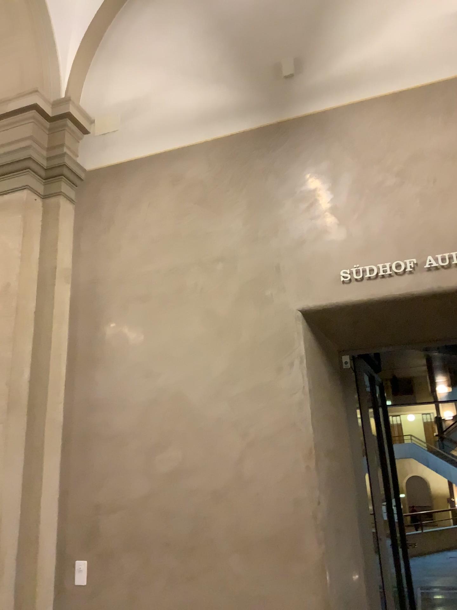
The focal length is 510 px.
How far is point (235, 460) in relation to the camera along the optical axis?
3217 millimetres

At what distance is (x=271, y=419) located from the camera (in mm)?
3213

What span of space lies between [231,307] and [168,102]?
1916 mm

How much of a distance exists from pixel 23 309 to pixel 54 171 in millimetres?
1193

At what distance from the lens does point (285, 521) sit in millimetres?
2998

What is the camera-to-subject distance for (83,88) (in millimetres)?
4688

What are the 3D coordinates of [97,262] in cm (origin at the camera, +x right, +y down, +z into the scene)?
(-103, -29, 400)

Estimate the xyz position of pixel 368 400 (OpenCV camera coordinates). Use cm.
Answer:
(110, 79, 395)

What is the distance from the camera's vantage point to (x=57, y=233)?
402 centimetres

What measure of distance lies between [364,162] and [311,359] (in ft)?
4.63

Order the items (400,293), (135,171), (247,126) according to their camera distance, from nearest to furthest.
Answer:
(400,293) < (247,126) < (135,171)

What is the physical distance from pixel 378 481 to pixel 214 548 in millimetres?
1553

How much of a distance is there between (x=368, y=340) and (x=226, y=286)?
1120 mm

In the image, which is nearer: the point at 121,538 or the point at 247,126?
the point at 121,538

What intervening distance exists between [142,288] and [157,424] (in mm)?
1009

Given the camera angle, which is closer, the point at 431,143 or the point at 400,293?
the point at 400,293

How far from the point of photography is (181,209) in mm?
3904

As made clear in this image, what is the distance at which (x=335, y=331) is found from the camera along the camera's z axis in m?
3.56

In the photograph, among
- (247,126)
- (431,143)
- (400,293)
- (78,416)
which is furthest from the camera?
(247,126)

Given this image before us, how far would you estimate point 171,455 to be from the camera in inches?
133

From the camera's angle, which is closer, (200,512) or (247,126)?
(200,512)

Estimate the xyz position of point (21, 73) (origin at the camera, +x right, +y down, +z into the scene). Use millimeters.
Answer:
(-1752, -1907, 4309)

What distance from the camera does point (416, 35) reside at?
3645 millimetres
